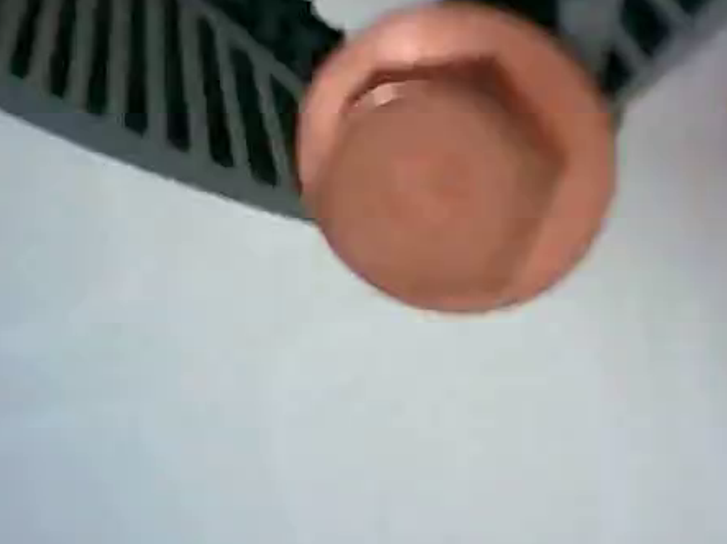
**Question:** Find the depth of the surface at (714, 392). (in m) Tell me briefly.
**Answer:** About 0.279 m from the camera.

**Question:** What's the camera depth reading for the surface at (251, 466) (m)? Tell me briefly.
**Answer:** Somewhere near 0.226 m.

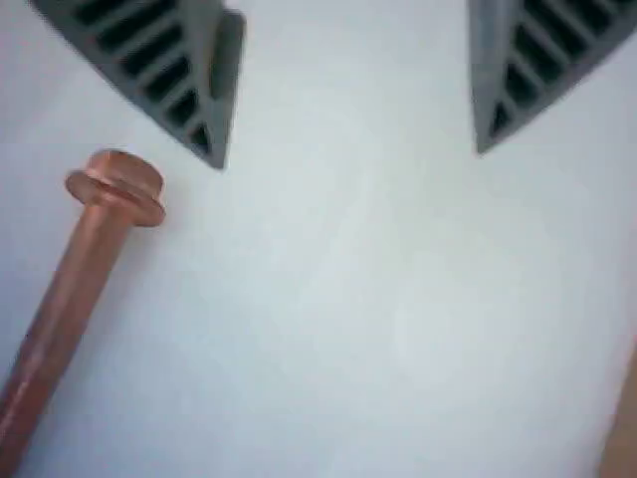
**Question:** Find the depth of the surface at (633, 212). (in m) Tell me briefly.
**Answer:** About 0.190 m from the camera.

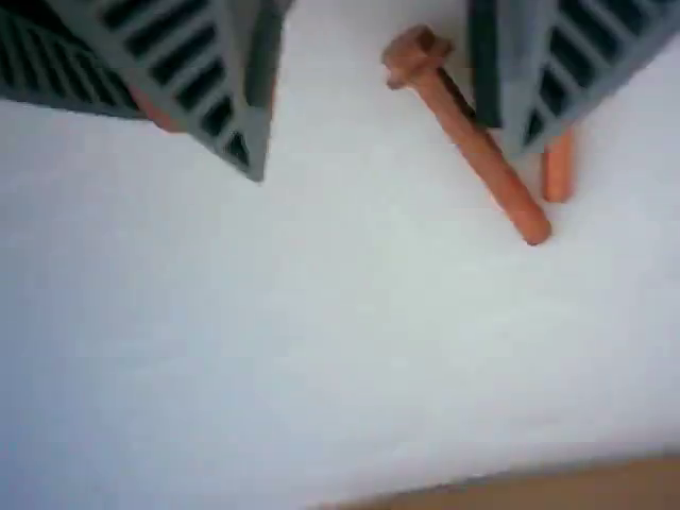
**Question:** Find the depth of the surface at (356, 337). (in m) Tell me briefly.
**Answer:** About 0.254 m from the camera.

